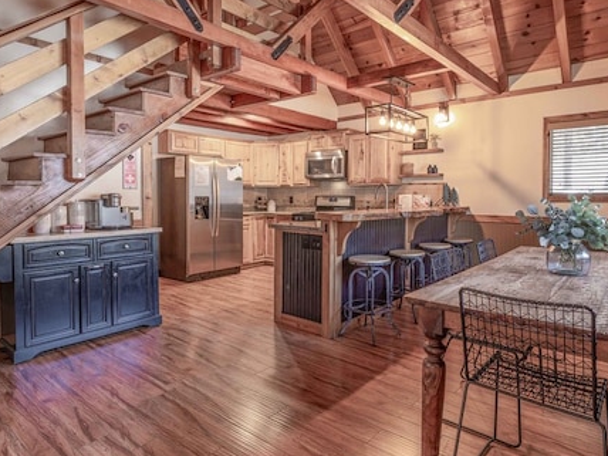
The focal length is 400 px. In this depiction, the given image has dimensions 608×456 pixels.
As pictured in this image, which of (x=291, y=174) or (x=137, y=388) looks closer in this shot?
(x=137, y=388)

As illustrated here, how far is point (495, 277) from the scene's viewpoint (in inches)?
90.1

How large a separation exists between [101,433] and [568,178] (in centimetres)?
534

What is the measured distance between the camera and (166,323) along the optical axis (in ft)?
13.7

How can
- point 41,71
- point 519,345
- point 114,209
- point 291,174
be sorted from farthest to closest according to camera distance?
1. point 291,174
2. point 114,209
3. point 41,71
4. point 519,345

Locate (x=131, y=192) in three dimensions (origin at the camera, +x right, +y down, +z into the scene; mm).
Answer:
(-2234, -481, 5382)

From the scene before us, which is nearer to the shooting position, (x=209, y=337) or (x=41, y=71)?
(x=41, y=71)

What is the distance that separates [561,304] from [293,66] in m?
3.36

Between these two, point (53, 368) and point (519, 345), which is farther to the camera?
point (53, 368)

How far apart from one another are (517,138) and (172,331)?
15.7 ft

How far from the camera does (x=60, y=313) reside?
3.54 m

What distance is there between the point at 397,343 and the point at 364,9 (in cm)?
278

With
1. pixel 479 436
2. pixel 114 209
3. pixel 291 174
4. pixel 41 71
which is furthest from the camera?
pixel 291 174

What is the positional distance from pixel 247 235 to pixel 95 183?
2659 millimetres

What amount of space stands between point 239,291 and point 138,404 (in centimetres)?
279

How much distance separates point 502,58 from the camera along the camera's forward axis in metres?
4.92

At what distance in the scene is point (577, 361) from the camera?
2511 mm

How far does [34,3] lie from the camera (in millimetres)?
3763

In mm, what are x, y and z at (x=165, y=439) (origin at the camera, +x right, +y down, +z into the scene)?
(-725, 1117, 2252)

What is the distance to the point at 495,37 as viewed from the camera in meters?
4.58

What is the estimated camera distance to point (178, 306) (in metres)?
4.79

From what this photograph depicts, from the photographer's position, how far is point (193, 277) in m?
6.05

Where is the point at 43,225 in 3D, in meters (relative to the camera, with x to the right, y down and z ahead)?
(-2.23, -0.04, 3.62)
